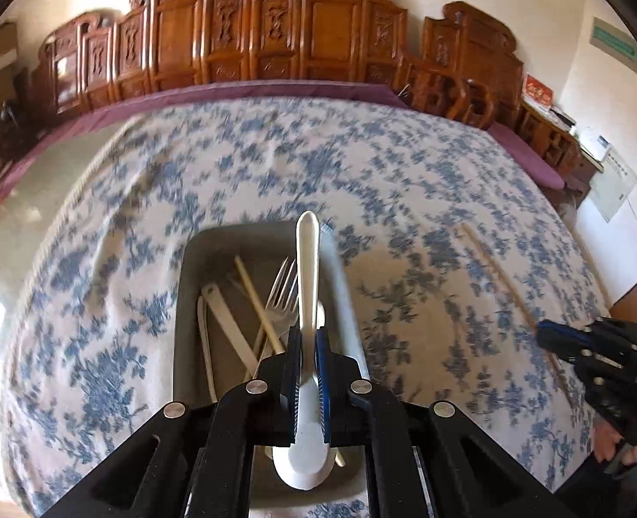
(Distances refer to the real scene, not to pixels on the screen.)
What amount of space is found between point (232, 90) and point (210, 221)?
2.963 feet

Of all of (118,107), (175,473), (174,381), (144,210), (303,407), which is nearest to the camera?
(175,473)

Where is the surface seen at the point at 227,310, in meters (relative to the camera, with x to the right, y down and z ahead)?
(-0.073, 0.041, 0.202)

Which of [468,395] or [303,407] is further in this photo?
[468,395]

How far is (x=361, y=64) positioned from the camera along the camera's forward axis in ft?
3.233

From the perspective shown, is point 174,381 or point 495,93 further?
point 495,93

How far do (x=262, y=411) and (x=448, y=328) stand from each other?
224 millimetres

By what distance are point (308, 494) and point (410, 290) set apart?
21.1cm

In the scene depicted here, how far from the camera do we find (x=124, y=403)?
15.7 centimetres

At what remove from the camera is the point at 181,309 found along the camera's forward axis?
172 millimetres

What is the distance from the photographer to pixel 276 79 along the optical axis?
1.005 m

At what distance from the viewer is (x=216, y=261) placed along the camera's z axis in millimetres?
231

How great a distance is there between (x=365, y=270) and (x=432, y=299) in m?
0.077

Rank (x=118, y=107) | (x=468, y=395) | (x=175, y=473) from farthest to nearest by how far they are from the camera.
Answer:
(x=118, y=107)
(x=468, y=395)
(x=175, y=473)

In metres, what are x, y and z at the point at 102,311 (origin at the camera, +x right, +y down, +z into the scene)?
(-0.219, 0.051, 0.202)

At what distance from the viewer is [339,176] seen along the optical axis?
36.2cm

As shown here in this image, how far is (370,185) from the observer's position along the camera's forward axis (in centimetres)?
35.9

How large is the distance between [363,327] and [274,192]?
198 mm

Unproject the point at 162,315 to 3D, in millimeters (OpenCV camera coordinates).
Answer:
(-144, 51, 213)

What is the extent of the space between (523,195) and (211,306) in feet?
1.975

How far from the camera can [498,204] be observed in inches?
15.37

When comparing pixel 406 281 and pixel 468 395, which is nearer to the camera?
pixel 468 395

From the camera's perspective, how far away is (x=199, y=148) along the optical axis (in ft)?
1.261
